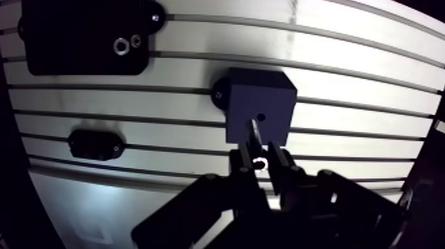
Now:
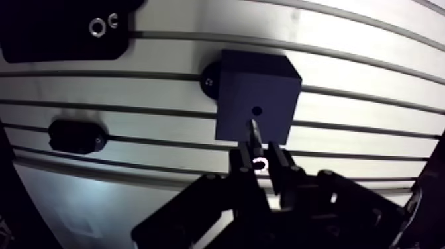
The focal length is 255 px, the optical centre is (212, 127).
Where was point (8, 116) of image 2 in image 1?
[28, 126]
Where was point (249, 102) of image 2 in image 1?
[253, 110]
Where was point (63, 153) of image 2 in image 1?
[80, 161]
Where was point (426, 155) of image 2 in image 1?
[413, 157]
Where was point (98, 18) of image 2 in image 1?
[122, 38]
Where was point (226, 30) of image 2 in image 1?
[233, 51]
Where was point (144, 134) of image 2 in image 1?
[159, 143]
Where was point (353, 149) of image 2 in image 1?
[345, 152]
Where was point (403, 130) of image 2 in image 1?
[390, 133]
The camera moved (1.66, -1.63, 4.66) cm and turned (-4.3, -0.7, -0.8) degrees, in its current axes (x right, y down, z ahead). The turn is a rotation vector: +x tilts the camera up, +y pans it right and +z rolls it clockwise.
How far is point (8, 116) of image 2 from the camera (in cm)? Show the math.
Same point in image 1: (28, 126)
Lens distortion: too large to triangulate
Depth ≈ 34.1 cm
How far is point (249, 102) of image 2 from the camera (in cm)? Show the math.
Same point in image 1: (253, 110)
Lens distortion: small
Corrected for the turn = (253, 110) rotated by (4.3, 0.7, 0.8) degrees = (257, 91)
Shift in y = 91 - 102 = -11 px
Pixels from centre = 91 - 127 = -36 px
Depth = (focal length * move down - pixels from centre * move ahead) / shift = (255 * (-1.63) - (-36) * 4.66) / (-11) = (-415.65 - (-167.76)) / (-11) = -247.89 / (-11) = 22.5 cm
